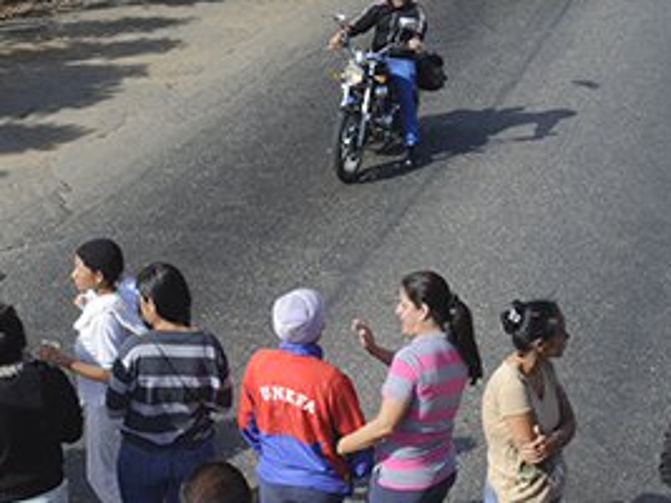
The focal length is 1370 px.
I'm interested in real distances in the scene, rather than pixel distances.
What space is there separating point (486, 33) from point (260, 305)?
28.5 ft

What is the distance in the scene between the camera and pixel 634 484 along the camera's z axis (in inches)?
280

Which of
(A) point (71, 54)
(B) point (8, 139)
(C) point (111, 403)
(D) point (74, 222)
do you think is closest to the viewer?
(C) point (111, 403)

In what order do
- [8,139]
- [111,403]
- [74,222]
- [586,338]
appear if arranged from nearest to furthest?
[111,403] → [586,338] → [74,222] → [8,139]

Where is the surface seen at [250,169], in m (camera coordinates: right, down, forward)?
(-0.73, -0.70, 11.77)

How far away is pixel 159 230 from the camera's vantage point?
406 inches

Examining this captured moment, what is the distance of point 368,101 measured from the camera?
1153 cm

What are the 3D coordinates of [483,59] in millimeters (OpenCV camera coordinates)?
(1670, -2180, 15666)

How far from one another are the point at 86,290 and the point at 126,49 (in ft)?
33.7

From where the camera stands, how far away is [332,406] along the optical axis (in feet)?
17.1

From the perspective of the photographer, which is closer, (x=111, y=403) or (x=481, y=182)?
(x=111, y=403)

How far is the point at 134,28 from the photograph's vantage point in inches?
662

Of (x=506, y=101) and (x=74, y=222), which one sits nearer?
(x=74, y=222)

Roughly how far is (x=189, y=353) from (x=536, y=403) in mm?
1320

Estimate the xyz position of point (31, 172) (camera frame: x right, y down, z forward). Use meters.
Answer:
(-2.62, -0.68, 11.67)

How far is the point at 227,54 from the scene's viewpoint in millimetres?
15731

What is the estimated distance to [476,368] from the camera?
5.72m

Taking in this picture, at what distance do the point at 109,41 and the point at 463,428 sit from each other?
9799 millimetres

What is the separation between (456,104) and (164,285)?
8926 mm

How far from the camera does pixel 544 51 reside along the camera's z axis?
1597 cm

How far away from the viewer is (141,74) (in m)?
14.9

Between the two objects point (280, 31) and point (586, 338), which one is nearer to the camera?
point (586, 338)

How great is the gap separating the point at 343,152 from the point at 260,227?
51.4 inches
